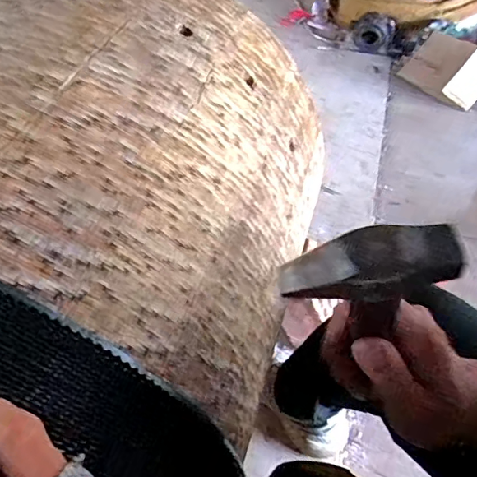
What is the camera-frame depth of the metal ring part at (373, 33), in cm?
175.3
